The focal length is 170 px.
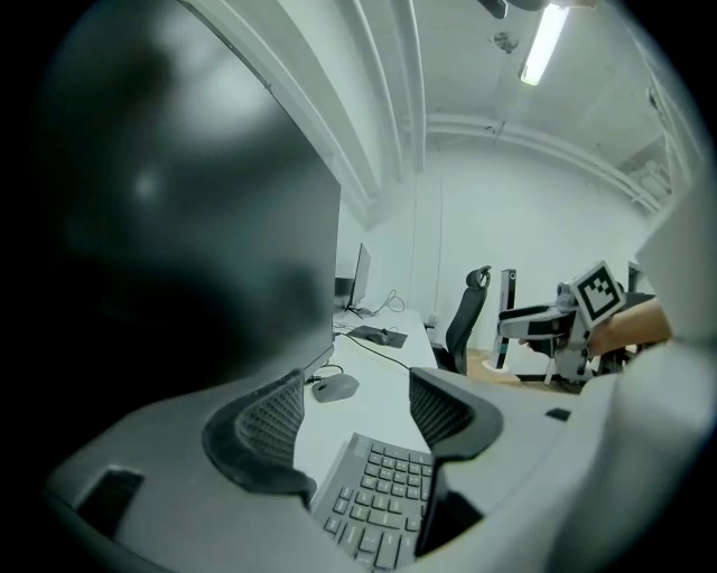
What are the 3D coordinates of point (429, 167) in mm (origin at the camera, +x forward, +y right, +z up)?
(1747, 872, 1464)

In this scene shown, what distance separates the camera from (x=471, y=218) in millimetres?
1617

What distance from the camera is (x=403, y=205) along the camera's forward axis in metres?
1.843

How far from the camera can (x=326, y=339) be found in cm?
28.1

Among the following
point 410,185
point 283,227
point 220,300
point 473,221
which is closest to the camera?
point 220,300

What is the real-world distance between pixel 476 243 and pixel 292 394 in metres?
2.086

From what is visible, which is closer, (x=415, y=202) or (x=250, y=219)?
(x=250, y=219)

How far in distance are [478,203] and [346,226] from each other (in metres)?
1.552

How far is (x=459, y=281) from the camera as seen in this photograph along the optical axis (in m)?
1.669

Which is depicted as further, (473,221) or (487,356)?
(473,221)

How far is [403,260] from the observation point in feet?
6.077

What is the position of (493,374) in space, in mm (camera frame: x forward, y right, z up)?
(1093, 1118, -737)

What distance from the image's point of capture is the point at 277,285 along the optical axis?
0.161 m

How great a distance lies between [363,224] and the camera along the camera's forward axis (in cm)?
176.0

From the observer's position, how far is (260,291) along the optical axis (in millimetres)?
139

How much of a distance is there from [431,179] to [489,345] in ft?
6.654

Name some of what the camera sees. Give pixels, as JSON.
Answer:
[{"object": "keyboard", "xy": [381, 503]}]

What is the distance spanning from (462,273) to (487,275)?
0.646 meters
